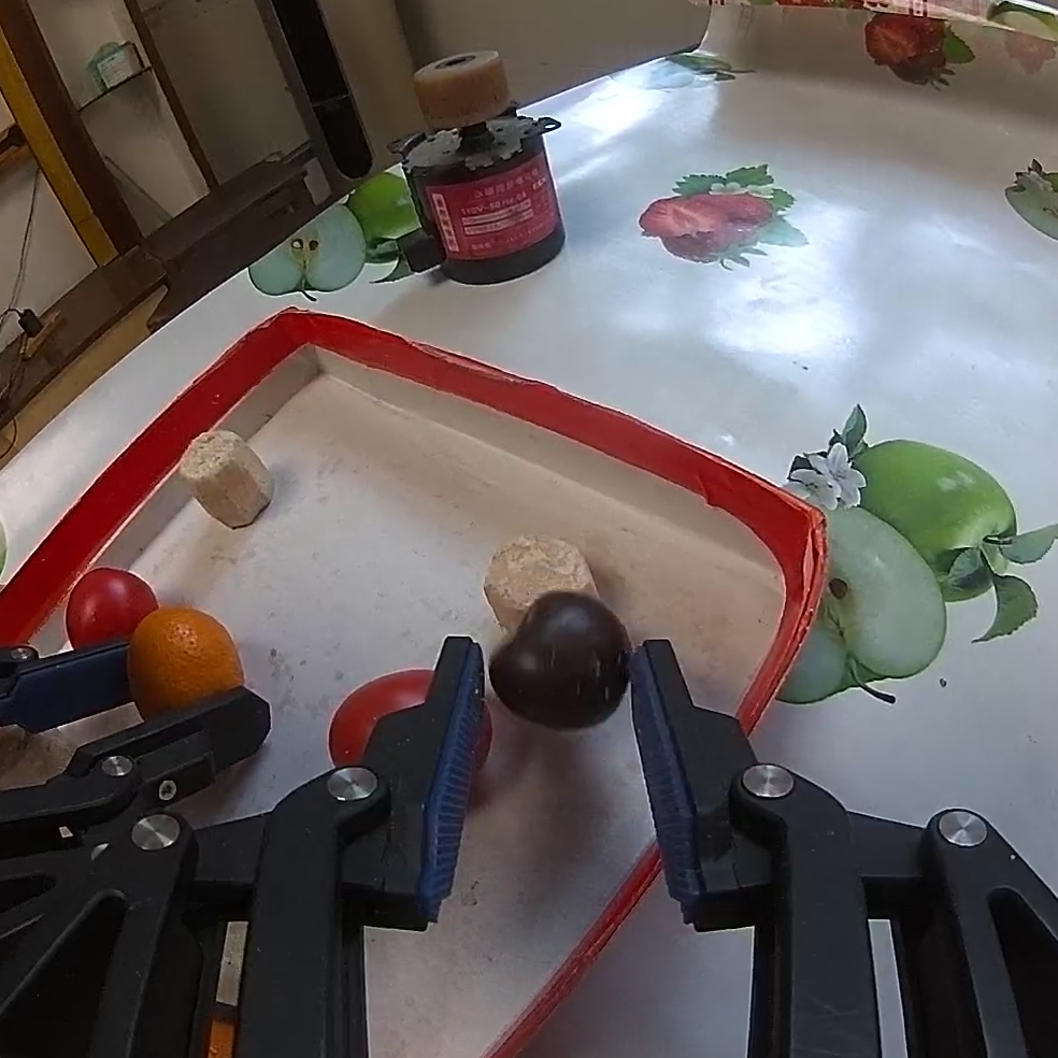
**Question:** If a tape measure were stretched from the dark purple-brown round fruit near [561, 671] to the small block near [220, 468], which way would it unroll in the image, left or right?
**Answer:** Left

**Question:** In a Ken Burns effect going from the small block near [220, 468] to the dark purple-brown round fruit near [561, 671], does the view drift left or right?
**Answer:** Right

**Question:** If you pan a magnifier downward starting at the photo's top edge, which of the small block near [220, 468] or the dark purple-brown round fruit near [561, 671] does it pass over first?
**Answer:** The small block

